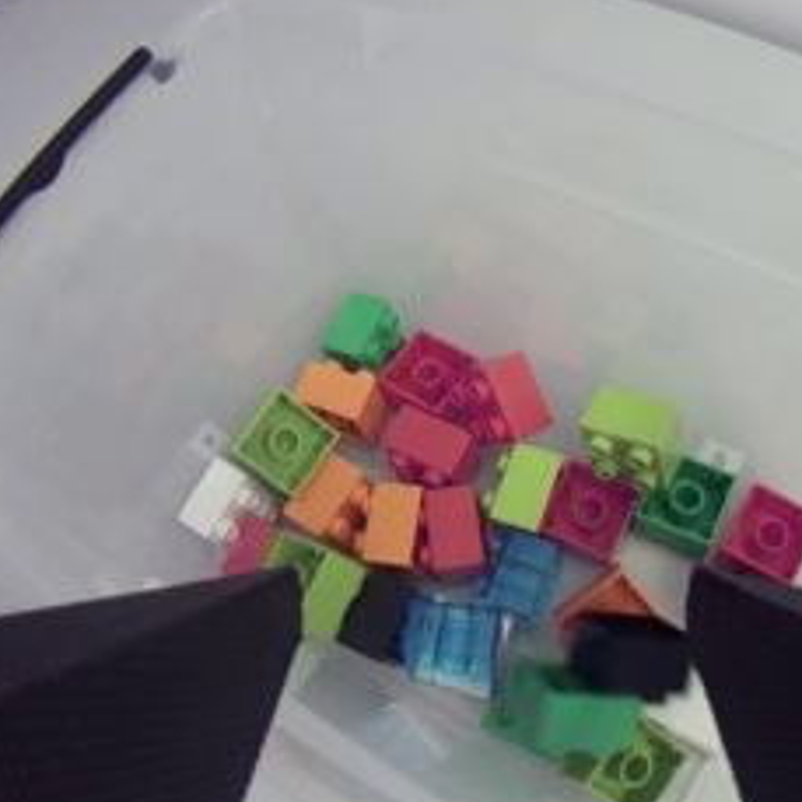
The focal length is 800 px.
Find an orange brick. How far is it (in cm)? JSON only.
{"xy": [337, 390], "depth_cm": 32.4}
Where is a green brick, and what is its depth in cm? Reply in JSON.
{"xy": [281, 443], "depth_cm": 30.9}
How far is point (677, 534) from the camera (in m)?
0.290
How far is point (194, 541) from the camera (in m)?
0.310
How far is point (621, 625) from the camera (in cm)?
26.5
